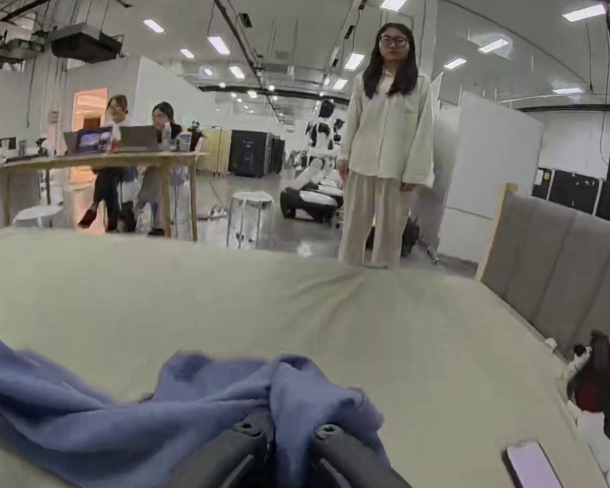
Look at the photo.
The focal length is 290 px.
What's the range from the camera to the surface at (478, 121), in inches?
about 96.1 in
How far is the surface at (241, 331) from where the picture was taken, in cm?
about 49.1 cm
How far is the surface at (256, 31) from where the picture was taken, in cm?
about 643.3 cm
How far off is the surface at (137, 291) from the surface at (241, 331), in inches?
about 10.6 in
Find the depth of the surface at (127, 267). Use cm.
about 66.9 cm
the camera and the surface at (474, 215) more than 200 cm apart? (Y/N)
Y
